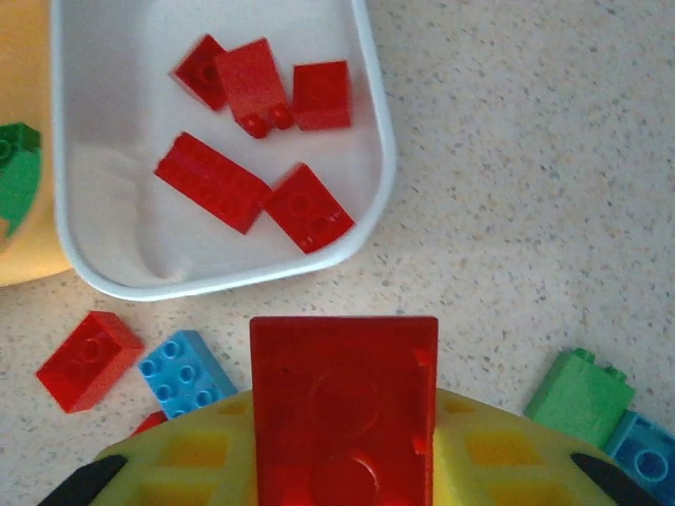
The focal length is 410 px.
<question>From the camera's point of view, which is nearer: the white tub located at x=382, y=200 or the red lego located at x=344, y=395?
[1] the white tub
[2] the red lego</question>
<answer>2</answer>
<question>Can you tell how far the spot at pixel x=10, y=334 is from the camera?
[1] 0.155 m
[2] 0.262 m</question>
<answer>2</answer>
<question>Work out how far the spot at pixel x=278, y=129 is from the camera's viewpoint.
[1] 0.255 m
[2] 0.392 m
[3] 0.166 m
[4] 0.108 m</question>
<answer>1</answer>
